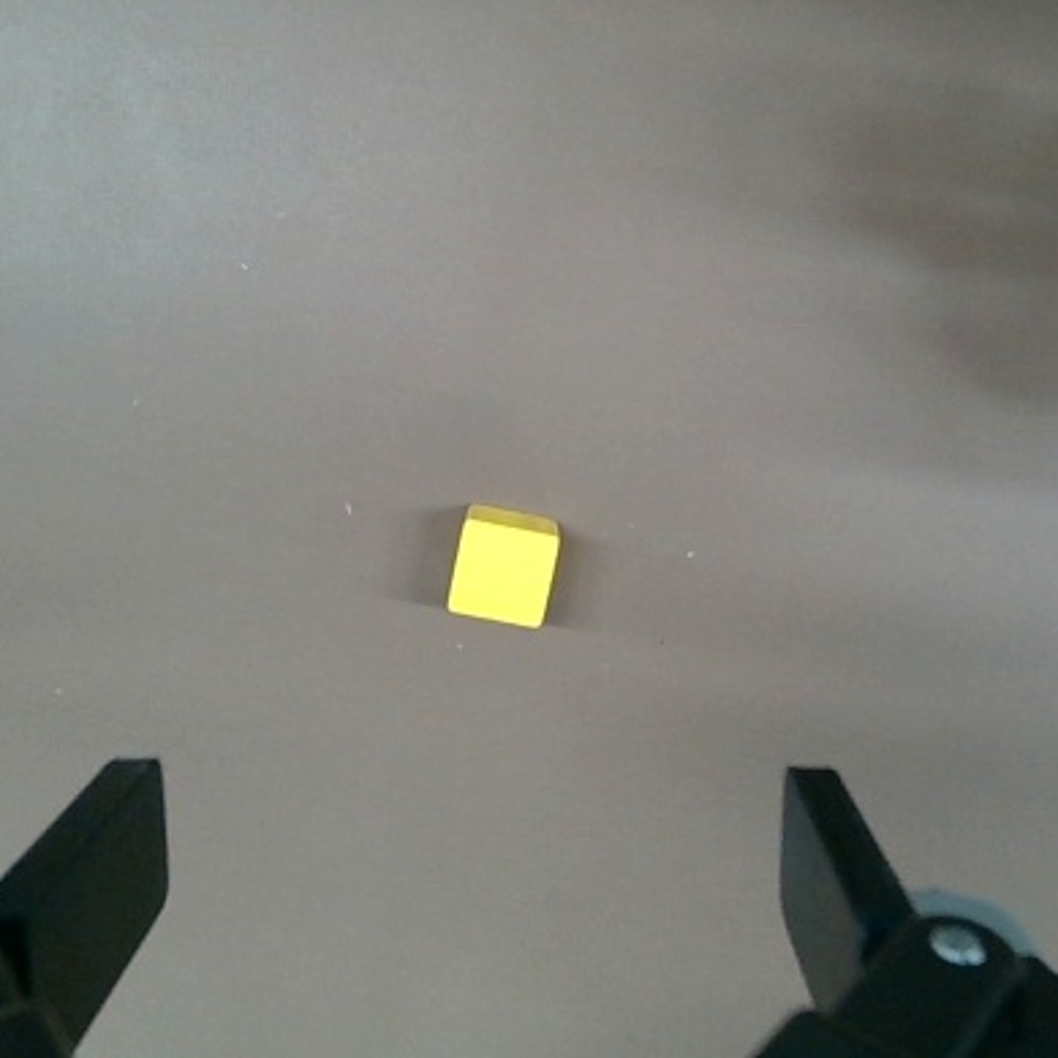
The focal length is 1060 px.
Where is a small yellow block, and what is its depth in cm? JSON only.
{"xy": [507, 556], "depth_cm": 53.9}
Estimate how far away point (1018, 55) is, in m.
0.570
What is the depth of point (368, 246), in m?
0.572
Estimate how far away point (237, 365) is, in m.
0.576
